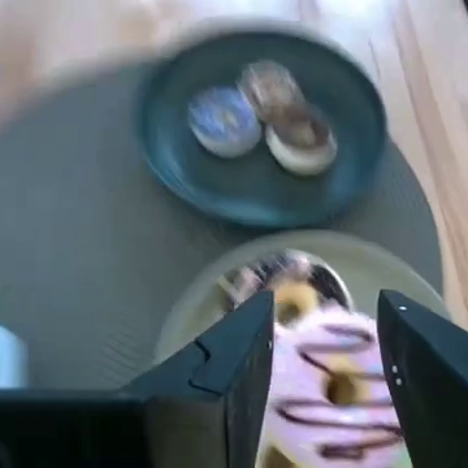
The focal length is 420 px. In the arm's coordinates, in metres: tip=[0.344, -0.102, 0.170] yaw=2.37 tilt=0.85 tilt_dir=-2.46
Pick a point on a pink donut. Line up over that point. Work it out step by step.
Pink donut: pixel (313, 350)
Spot straight below the gripper: (283, 382)
Error right in the image ≈ 0.014 m
Error up in the image ≈ 0.015 m
Image right, in the arm's axes = (cos(yaw), sin(yaw)) = (cos(2.37), sin(2.37)) = (-0.717, 0.697)
Image up, in the arm's axes = (-sin(yaw), cos(yaw)) = (-0.697, -0.717)
Move = error right * image right + error up * image up = 0.014 * (-0.717, 0.697) + 0.015 * (-0.697, -0.717) = (-0.020, -0.001) m
Goal = tip + move = (0.344, -0.102) + (-0.020, -0.001) = (0.324, -0.103) m
Distance to move = sqrt((-0.020)^2 + (-0.001)^2) = 0.02002 m
Lined up before moving (within 0.02 m)? 0.02002 >= 0.02, so no
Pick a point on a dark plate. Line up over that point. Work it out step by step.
Dark plate: pixel (241, 189)
Spot straight below the gripper: (283, 382)
Error right in the image ≈ -0.027 m
Error up in the image ≈ 0.138 m
Image right, in the arm's axes = (cos(yaw), sin(yaw)) = (cos(2.37), sin(2.37)) = (-0.717, 0.697)
Image up, in the arm's axes = (-sin(yaw), cos(yaw)) = (-0.697, -0.717)
Move = error right * image right + error up * image up = -0.027 * (-0.717, 0.697) + 0.138 * (-0.697, -0.717) = (-0.077, -0.118) m
Goal = tip + move = (0.344, -0.102) + (-0.077, -0.118) = (0.267, -0.220) m
Distance to move = sqrt((-0.077)^2 + (-0.118)^2) = 0.141 m
Lined up before moving (within 0.02 m)? 0.141 >= 0.02, so no
